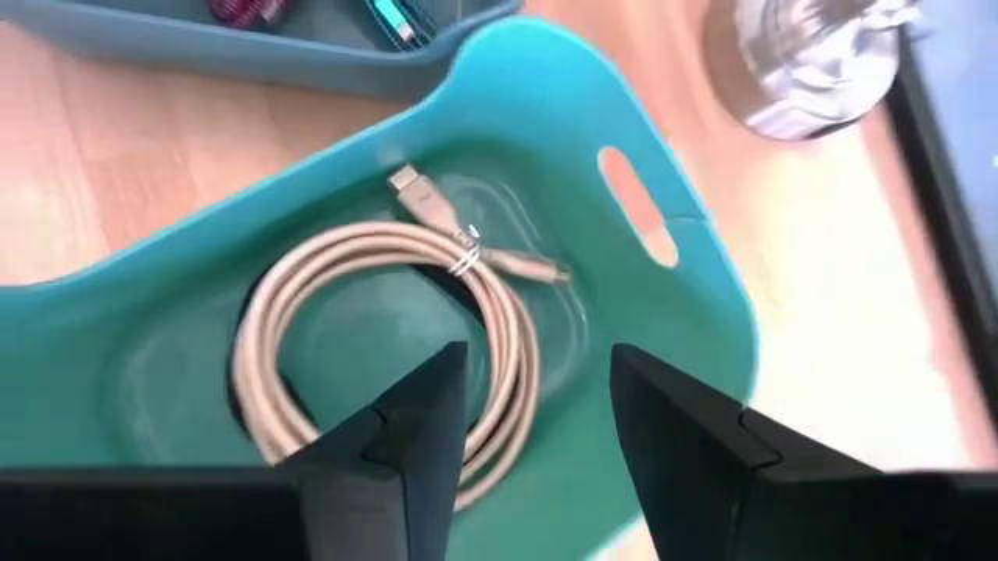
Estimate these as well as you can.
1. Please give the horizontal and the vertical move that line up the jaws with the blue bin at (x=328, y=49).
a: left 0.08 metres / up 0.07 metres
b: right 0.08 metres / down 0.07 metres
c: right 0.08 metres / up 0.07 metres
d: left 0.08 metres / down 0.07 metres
a
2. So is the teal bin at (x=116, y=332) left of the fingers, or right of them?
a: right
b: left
b
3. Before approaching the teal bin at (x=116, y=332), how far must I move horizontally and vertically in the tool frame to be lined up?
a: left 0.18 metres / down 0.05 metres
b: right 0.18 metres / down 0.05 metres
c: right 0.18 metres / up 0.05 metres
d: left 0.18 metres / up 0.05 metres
a
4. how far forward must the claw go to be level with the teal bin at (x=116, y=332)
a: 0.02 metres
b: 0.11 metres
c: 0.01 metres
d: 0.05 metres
b
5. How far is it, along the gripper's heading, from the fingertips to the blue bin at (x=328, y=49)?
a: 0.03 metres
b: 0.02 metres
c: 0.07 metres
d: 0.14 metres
d
